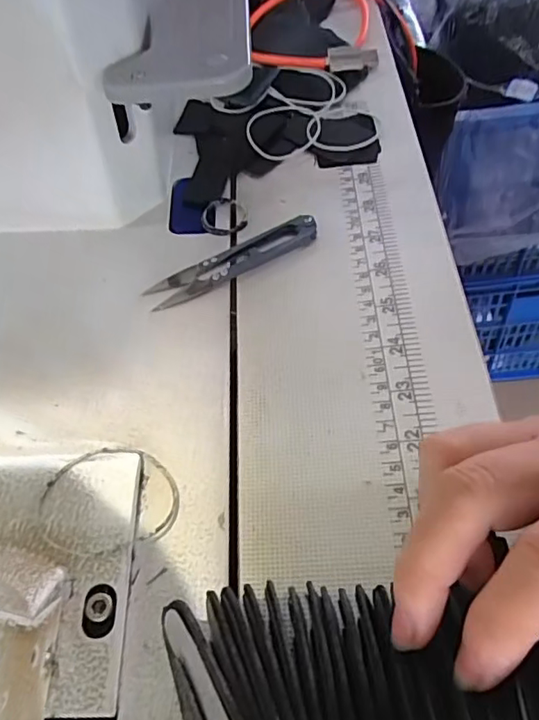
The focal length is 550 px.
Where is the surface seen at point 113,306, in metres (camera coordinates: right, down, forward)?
(-0.087, -0.030, 0.300)

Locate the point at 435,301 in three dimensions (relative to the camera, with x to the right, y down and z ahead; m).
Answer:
(0.083, -0.029, 0.277)

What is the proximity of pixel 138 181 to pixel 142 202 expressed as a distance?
0.046 feet

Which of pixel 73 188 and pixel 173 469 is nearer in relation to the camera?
pixel 173 469

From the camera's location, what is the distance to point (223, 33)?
270mm

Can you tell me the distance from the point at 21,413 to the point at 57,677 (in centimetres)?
11.9

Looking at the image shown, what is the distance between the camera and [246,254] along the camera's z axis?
30.7 cm

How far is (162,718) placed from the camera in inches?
7.45

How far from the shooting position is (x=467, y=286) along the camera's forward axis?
0.85m

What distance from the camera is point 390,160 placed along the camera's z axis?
0.34 metres

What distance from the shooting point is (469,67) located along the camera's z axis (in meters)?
0.63

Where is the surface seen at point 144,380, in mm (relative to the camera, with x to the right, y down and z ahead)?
(-63, 10, 270)

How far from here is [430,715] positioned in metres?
0.14

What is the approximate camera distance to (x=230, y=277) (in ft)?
0.98

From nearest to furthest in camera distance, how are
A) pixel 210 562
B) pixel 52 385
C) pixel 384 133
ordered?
pixel 210 562
pixel 52 385
pixel 384 133

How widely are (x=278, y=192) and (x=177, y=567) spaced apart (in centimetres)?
22.8

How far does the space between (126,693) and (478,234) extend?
27.30 inches

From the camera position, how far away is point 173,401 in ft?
0.86

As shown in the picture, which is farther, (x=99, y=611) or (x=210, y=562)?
(x=210, y=562)

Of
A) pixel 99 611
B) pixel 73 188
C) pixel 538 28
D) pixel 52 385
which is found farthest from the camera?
pixel 538 28

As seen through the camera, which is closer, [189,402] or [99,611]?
[99,611]

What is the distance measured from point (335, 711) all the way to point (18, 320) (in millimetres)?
239

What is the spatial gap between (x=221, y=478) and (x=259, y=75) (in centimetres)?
30.7
